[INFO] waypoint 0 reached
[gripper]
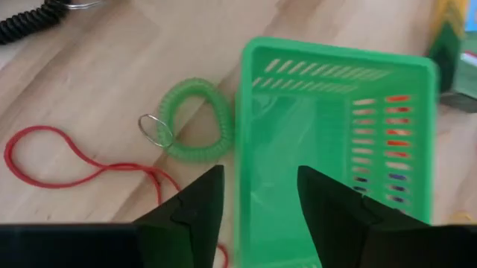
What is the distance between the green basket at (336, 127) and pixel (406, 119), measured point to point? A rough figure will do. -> 46 mm
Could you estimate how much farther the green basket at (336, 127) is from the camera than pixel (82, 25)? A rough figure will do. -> 45 mm
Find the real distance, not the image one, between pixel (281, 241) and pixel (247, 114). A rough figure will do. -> 110 mm
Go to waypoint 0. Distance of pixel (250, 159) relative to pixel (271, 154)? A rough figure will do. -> 64 mm
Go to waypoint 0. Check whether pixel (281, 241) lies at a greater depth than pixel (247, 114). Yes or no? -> Yes
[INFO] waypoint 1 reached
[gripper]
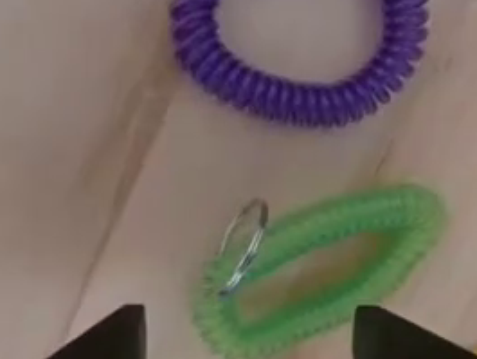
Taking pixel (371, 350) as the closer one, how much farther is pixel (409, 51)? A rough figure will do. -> 36 mm
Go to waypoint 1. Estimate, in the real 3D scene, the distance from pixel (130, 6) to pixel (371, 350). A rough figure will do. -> 82 mm
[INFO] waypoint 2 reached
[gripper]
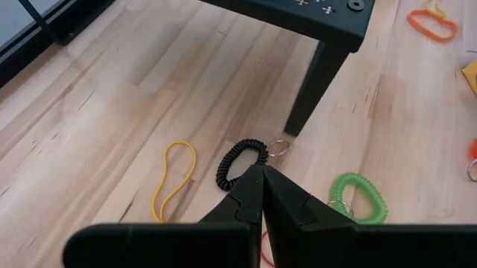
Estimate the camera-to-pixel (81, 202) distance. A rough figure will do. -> 214 mm
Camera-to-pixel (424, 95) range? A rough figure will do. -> 284 mm
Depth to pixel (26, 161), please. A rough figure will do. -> 229 mm
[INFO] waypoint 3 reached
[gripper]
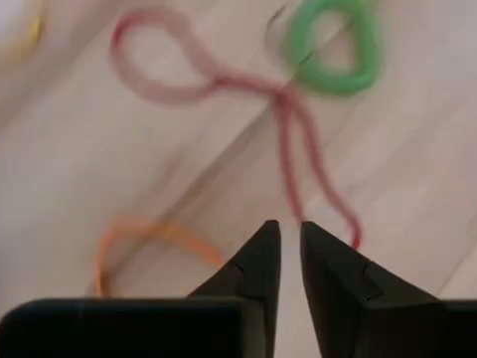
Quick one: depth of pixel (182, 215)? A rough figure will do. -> 139 mm
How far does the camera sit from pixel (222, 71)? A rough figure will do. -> 142 mm
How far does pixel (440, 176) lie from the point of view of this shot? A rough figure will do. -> 165 mm
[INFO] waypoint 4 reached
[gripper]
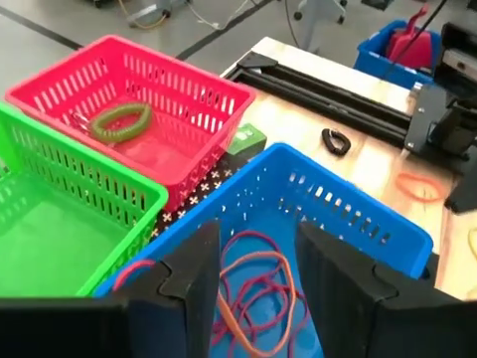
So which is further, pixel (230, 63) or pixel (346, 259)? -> Pixel (230, 63)
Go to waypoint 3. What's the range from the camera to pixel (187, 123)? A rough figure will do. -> 139 mm
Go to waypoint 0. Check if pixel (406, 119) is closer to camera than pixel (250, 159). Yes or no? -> No
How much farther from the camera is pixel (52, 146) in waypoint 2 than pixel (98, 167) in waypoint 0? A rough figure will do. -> 99 mm
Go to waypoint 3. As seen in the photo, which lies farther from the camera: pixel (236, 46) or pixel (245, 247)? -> Pixel (236, 46)
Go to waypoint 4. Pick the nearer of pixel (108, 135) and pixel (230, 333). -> Pixel (230, 333)
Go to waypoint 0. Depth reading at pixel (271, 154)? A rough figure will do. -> 166 mm
